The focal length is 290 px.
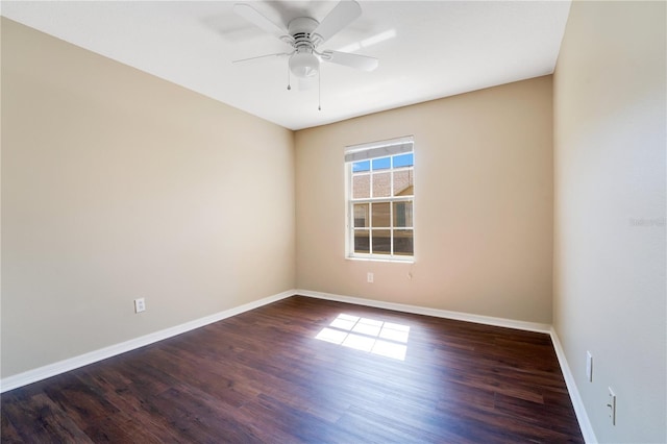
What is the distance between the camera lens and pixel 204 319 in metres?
3.24

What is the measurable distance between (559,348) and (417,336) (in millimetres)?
1134

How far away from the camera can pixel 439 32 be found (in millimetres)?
2160

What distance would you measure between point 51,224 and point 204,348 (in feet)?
5.08

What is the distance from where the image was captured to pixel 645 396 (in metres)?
0.91

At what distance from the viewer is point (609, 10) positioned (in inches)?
47.9

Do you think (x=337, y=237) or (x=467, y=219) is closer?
(x=467, y=219)

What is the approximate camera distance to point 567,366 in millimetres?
2049

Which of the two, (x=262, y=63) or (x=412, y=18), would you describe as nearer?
(x=412, y=18)

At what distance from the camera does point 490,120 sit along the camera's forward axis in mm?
3082

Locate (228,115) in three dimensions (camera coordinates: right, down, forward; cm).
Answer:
(-127, -130, 351)

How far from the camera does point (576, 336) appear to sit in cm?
181

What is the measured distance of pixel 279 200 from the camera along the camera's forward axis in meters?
4.29

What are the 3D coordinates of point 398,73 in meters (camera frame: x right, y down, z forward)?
(0.62, -1.42, 2.75)

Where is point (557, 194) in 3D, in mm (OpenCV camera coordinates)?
(1994, -246, 2572)

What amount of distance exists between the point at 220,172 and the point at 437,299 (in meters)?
2.97

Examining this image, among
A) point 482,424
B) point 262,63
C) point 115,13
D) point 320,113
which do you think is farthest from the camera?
point 320,113

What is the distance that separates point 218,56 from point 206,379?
2588 mm

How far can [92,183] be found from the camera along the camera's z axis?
2.39 m

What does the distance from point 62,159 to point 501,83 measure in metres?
4.04

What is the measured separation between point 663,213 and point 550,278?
2.40m

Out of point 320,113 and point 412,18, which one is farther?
point 320,113

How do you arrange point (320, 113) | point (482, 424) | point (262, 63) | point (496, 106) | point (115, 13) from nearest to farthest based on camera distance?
point (482, 424)
point (115, 13)
point (262, 63)
point (496, 106)
point (320, 113)
